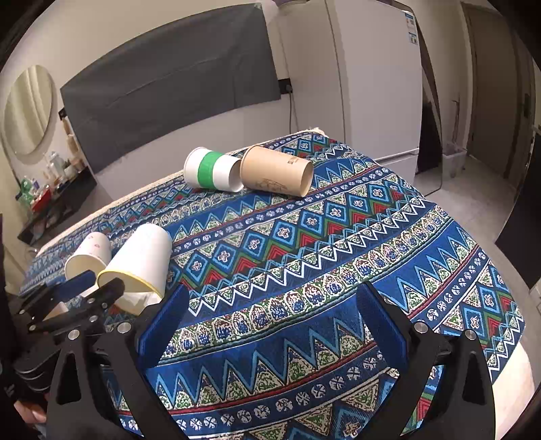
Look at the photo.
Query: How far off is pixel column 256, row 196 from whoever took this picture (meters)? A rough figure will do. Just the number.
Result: 0.31
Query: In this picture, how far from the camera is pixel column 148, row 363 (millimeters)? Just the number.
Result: 58
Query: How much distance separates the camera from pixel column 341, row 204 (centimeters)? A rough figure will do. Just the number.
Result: 26
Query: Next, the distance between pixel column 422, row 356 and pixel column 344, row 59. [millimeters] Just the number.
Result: 770
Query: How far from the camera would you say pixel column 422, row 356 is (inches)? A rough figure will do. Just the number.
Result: 2
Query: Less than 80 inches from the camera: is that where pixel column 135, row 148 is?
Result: yes
